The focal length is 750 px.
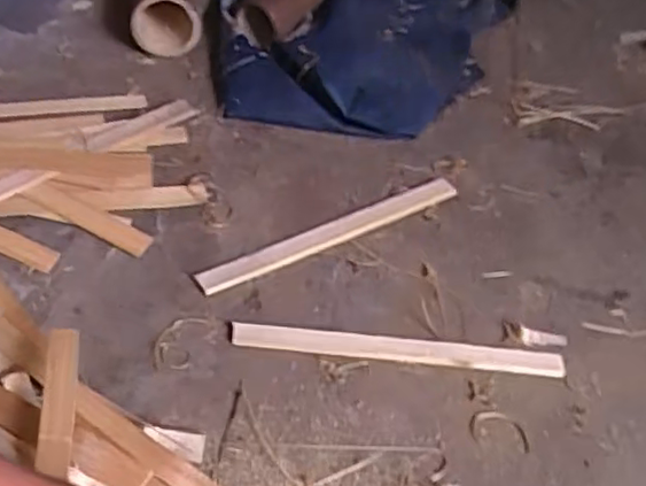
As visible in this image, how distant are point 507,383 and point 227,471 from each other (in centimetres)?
26.6

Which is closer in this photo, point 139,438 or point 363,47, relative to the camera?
point 139,438

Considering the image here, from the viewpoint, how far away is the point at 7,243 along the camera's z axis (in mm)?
710

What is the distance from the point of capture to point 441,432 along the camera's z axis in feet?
2.075

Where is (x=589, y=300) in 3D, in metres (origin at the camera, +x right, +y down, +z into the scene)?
(0.259, 0.058, 0.756)

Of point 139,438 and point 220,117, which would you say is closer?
point 139,438

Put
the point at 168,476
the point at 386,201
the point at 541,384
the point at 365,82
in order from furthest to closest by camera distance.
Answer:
the point at 365,82, the point at 386,201, the point at 541,384, the point at 168,476

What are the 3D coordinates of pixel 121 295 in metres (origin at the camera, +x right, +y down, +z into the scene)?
(-0.190, 0.050, 0.691)

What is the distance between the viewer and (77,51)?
3.117ft

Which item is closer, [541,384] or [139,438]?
[139,438]

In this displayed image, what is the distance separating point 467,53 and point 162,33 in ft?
1.248

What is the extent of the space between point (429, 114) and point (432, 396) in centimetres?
38.5

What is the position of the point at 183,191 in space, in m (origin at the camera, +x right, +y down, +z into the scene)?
(-0.148, -0.053, 0.784)

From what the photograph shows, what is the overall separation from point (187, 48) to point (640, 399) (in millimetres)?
640

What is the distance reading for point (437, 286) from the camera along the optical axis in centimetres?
74.0

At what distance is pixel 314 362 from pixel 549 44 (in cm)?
57.5

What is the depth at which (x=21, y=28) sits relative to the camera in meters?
0.964

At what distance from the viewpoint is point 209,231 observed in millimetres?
753

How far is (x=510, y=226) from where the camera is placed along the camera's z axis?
811mm

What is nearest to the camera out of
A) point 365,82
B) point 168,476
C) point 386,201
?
point 168,476

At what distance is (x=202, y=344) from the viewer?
26.23 inches

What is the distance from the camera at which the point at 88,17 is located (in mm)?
1010

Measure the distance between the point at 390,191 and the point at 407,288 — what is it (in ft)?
0.429
